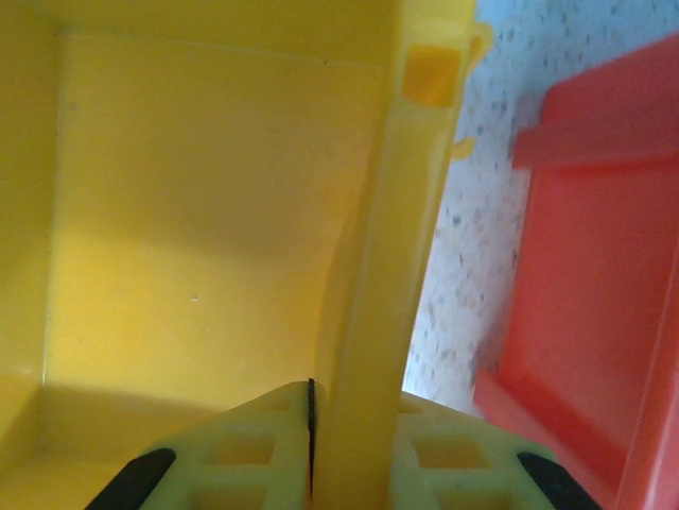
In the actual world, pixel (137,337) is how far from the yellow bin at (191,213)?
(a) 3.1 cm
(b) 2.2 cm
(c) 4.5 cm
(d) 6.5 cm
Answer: c
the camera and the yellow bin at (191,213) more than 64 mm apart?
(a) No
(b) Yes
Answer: b
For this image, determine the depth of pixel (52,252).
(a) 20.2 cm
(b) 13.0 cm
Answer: b
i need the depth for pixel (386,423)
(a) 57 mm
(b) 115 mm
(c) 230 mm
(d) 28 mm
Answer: a
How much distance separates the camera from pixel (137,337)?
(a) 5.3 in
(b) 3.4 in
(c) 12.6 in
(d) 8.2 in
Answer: a
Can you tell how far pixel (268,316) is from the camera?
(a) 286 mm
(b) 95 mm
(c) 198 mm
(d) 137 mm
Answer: d
